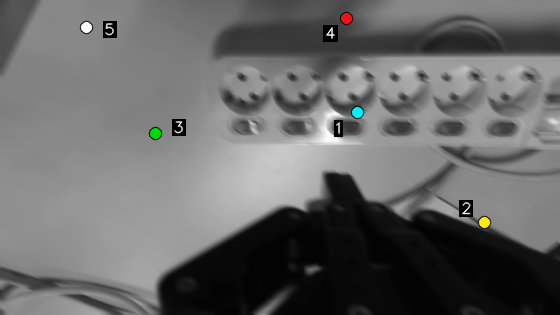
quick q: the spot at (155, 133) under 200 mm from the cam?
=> No
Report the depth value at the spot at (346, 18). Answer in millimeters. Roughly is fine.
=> 273 mm
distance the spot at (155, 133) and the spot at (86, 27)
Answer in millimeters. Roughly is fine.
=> 105 mm
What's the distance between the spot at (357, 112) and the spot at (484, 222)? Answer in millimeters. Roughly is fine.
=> 219 mm
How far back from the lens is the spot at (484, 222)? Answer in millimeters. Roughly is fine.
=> 358 mm
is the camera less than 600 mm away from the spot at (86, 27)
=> Yes
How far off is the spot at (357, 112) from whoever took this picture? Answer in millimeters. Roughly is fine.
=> 263 mm
